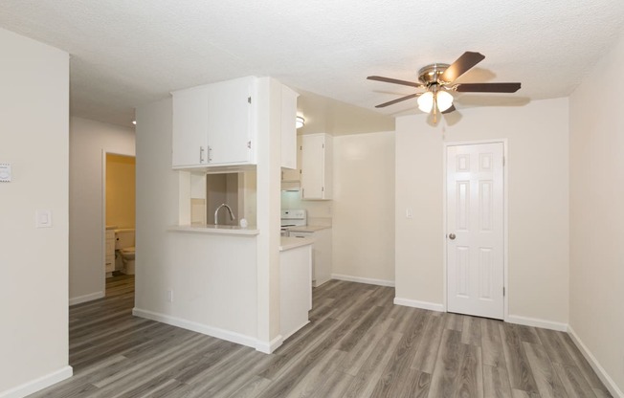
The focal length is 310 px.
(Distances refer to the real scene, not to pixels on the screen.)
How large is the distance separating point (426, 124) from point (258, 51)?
2441mm

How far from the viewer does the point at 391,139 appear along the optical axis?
16.2 ft

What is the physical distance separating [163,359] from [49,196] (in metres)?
1.58

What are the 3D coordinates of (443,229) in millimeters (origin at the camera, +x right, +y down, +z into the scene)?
(1613, 370, 3768)

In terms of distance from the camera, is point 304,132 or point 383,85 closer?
point 383,85

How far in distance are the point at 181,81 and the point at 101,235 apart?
288cm

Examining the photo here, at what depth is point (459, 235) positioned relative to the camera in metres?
3.71

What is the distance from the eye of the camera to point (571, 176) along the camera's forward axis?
3.08 meters

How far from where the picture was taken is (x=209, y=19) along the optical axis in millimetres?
1860

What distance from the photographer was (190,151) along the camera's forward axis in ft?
10.1

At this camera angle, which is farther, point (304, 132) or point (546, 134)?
point (304, 132)

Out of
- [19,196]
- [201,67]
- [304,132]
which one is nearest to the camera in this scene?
[19,196]

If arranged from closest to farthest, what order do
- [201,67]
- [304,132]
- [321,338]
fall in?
[201,67], [321,338], [304,132]

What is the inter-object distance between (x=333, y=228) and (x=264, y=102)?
3.10 meters

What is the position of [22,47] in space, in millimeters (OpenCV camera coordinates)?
(-1985, -1040, 2107)

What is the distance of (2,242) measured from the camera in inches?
79.7

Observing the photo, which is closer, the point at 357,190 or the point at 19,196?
the point at 19,196

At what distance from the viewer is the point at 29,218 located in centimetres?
215

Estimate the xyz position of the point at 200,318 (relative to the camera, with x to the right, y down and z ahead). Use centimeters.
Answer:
(-114, 122, 315)

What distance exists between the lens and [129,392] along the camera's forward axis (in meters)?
2.15

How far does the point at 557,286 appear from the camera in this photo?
10.6 feet

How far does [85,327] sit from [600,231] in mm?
4869

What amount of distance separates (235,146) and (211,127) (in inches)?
14.2
